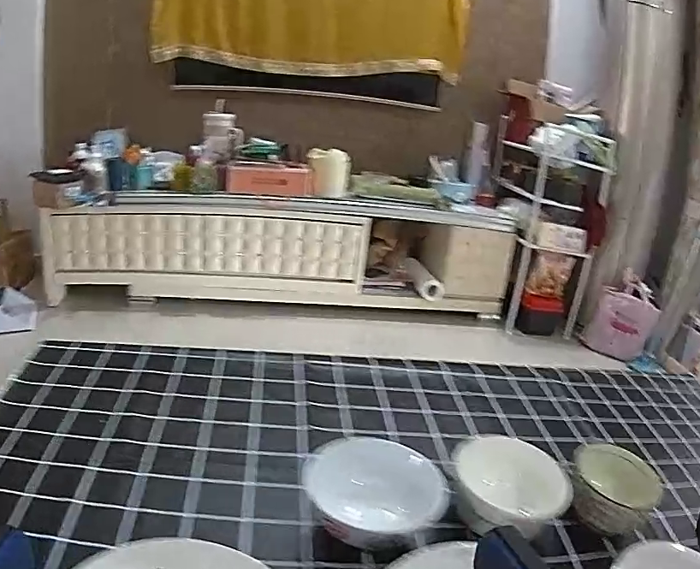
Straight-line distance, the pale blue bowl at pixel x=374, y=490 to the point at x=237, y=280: 1.4 m.
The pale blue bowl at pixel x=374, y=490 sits 0.4 m from the camera.
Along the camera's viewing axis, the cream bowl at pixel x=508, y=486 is 0.5 m out.
